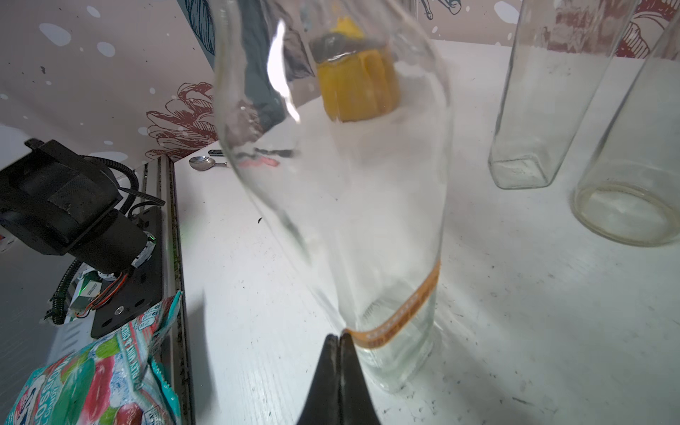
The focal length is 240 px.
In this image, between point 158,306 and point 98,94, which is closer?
point 158,306

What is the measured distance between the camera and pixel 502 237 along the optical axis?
0.753 ft

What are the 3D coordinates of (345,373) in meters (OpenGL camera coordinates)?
(0.002, -0.046, -0.072)

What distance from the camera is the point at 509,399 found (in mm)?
156

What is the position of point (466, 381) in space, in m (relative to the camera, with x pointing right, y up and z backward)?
(0.090, -0.112, -0.167)

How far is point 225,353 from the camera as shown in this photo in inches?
8.78

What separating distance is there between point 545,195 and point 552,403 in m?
0.180

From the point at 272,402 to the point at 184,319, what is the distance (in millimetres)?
138

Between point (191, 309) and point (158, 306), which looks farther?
point (191, 309)

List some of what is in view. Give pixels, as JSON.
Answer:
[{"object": "orange label", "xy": [407, 313]}]

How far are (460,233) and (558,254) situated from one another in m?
0.077

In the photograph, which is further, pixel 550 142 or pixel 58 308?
pixel 58 308

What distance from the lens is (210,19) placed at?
49.2 centimetres

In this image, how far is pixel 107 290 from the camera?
0.946ft

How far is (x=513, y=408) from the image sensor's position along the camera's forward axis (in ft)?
0.502

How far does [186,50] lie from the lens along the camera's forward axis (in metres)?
0.496

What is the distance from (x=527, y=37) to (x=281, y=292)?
29.4 centimetres

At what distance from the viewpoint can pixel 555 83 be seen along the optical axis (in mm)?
193
